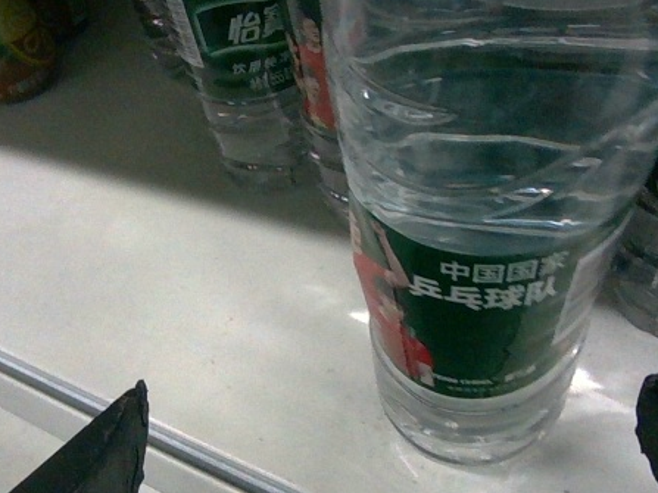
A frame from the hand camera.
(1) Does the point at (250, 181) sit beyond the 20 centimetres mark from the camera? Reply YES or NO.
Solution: YES
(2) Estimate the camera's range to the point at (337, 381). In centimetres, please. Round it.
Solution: 22 centimetres
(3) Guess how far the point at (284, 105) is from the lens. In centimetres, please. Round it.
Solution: 25 centimetres
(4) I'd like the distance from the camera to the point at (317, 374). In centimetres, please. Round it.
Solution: 22 centimetres
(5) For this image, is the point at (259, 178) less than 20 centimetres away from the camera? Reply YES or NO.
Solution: NO
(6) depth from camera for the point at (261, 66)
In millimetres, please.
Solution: 237 millimetres
